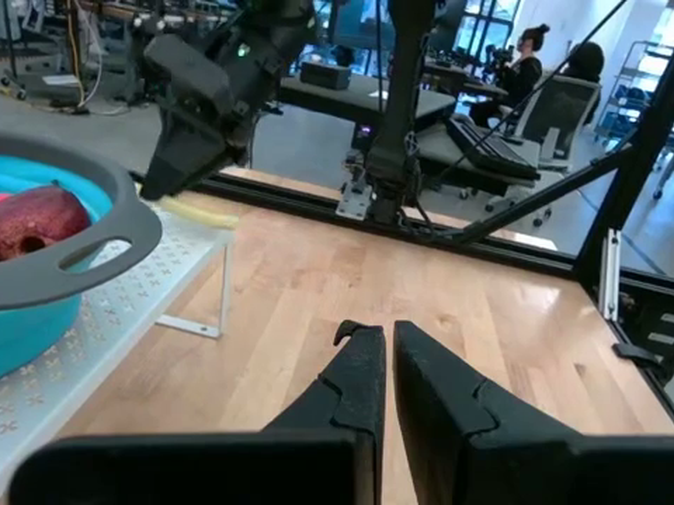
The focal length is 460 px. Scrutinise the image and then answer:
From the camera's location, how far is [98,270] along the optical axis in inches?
6.72

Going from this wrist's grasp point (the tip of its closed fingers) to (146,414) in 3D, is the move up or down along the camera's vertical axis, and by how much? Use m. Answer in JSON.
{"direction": "down", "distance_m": 0.115}

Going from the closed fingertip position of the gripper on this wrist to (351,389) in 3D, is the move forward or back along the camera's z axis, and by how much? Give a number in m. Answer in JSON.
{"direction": "back", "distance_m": 0.038}

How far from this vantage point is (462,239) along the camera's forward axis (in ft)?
2.56

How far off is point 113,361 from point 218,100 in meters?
0.17

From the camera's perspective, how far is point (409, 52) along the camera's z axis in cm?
62.1

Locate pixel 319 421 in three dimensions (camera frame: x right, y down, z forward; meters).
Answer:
(-0.002, 0.023, 0.062)

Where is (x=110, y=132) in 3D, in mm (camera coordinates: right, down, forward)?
(-1844, -978, 3715)

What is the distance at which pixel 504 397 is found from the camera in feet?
0.22

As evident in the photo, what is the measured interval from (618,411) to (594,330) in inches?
6.71

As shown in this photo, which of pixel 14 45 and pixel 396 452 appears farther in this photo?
pixel 14 45

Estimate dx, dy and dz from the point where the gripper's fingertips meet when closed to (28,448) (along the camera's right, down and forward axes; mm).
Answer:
(-142, 63, 82)

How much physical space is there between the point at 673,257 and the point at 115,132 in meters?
4.26

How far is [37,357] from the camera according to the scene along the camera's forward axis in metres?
0.23

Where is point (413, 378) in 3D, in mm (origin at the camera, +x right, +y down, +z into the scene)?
(14, 23, 84)

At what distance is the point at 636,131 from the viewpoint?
2.192 ft

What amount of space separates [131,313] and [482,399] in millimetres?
255

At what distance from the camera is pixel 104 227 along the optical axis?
0.20m

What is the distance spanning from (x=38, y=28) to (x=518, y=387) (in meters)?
5.52

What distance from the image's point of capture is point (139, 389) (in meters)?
0.40

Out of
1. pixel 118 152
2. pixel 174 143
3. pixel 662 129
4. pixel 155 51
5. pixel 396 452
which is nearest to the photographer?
pixel 155 51

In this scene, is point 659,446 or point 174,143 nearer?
point 659,446

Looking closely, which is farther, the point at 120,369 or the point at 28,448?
the point at 120,369

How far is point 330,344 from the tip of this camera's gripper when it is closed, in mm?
402

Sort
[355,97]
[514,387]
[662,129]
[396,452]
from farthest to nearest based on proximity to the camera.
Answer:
[355,97] > [662,129] > [514,387] > [396,452]

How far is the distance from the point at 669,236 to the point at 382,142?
3.59 metres

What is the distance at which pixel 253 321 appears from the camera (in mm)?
513
